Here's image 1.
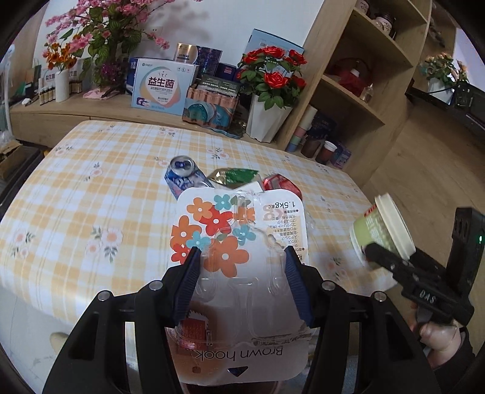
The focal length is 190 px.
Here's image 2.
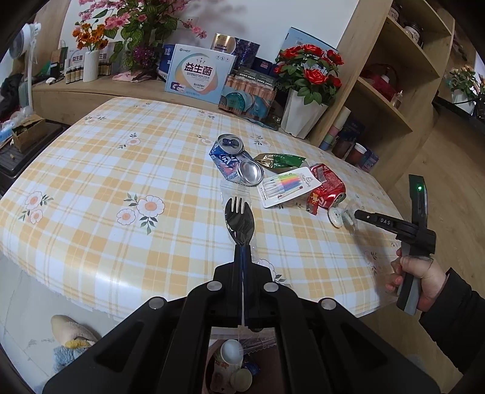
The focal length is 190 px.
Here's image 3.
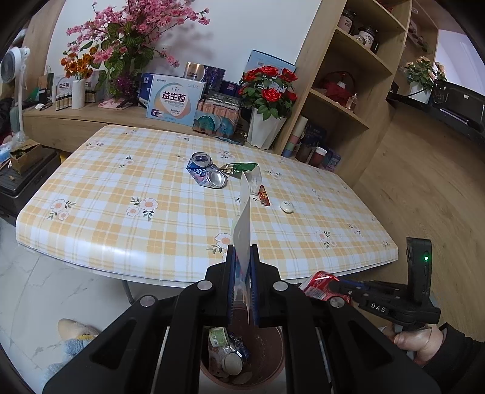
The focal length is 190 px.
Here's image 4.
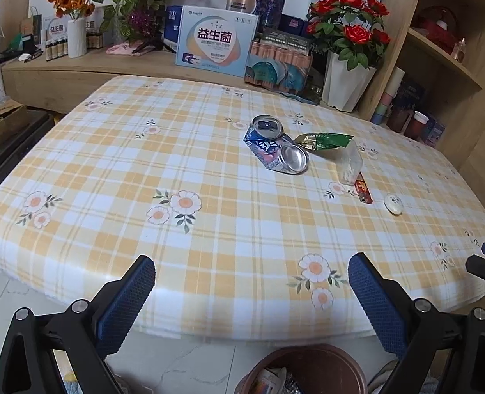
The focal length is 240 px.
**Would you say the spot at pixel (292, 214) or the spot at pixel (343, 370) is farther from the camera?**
spot at pixel (343, 370)

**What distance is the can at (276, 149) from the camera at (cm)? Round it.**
39

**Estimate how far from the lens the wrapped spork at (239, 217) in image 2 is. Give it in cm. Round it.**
14

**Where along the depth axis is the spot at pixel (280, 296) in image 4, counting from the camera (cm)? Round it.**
23

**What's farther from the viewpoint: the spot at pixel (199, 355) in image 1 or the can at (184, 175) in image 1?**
can at (184, 175) in image 1

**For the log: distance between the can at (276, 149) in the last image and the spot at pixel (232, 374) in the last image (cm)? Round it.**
59

